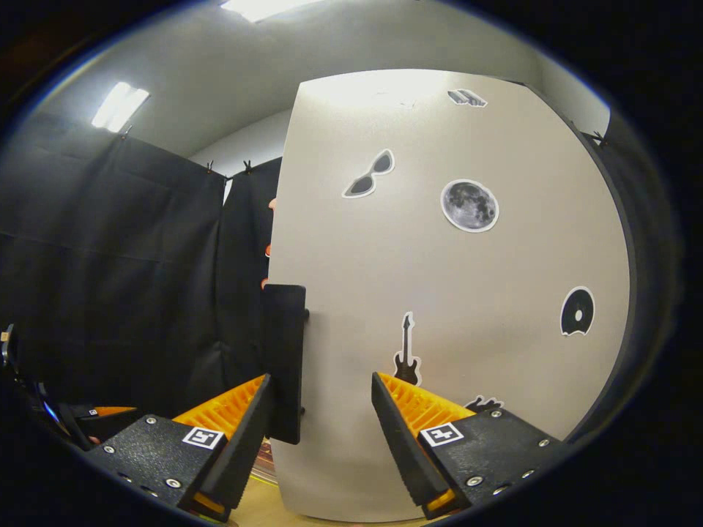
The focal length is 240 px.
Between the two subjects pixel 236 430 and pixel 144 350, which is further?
pixel 144 350

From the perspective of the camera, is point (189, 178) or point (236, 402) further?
point (189, 178)

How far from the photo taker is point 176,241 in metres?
0.798

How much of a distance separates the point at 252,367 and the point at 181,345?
0.348 m

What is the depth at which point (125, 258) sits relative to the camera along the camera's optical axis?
62.5cm

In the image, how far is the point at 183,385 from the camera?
65.6cm

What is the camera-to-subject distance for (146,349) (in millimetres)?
611

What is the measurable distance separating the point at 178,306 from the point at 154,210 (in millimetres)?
494

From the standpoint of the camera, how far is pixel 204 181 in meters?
0.973

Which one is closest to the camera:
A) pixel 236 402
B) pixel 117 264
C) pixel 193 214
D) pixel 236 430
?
pixel 236 430

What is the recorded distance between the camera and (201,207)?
907 millimetres

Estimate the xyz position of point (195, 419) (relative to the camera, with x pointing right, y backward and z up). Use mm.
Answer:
(-66, -64, -80)

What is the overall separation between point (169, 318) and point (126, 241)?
422 millimetres

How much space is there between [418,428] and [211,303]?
3.072 feet

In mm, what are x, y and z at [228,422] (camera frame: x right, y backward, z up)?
(-52, -71, -81)

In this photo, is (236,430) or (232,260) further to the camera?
(232,260)

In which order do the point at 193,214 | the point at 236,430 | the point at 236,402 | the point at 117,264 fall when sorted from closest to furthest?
the point at 236,430, the point at 236,402, the point at 117,264, the point at 193,214

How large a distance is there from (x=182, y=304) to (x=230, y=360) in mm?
333

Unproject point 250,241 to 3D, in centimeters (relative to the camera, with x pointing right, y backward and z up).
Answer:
(-36.1, -78.4, 9.3)

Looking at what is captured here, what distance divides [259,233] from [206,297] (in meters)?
0.375

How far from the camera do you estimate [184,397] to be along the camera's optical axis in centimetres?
63.0

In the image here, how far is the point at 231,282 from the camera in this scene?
2.539ft

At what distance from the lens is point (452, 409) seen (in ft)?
0.273
